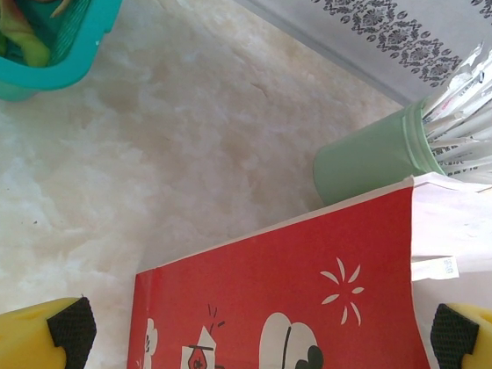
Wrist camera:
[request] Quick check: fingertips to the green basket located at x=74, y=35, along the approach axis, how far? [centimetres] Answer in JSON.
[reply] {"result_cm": 17.6}
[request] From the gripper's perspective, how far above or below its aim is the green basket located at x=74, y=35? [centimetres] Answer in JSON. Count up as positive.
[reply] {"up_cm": 6.6}
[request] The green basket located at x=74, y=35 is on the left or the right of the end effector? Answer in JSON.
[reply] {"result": "left"}
